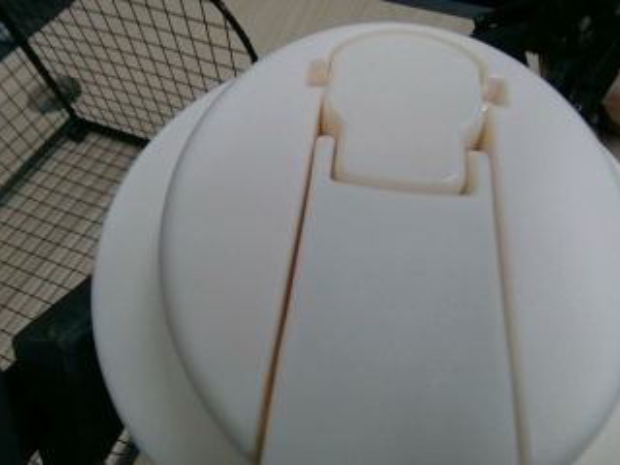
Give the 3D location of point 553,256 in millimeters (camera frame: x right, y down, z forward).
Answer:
(34, 3, 57)

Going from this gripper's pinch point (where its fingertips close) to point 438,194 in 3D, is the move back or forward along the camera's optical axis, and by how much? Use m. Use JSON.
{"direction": "back", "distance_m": 0.052}

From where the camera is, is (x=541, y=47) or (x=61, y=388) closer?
(x=61, y=388)

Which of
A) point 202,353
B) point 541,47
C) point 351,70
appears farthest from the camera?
point 541,47

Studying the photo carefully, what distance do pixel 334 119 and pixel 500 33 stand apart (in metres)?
0.297

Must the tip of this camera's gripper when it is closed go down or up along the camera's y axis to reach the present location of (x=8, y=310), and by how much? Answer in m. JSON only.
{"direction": "down", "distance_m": 0.046}

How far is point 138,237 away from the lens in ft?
0.236

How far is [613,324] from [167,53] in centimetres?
46.2

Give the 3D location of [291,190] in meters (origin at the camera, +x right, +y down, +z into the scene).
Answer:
(-0.003, -0.006, 0.064)

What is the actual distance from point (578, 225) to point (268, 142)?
0.048 metres

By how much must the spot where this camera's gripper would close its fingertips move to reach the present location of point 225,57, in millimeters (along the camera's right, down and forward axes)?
(-98, -183, 310)

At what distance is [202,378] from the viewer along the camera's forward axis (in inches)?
2.09

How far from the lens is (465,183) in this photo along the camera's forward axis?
0.064m

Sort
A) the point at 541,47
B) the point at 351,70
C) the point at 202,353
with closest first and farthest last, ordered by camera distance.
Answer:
1. the point at 202,353
2. the point at 351,70
3. the point at 541,47

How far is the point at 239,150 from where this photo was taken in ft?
0.224

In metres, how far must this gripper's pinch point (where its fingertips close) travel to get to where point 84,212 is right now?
0.289

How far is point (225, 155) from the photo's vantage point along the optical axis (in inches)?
2.67

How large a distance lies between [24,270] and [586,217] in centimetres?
35.0

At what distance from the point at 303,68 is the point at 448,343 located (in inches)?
2.15

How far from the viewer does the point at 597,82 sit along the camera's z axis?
0.827 feet

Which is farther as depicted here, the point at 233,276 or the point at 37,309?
the point at 37,309

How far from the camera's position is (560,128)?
0.068m

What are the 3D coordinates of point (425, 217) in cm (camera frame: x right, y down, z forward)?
(1.6, -0.2, 5.9)

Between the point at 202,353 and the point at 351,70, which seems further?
the point at 351,70

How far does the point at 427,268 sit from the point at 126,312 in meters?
0.045

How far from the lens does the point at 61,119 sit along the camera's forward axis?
1.263 feet

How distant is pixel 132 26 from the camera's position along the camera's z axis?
17.97 inches
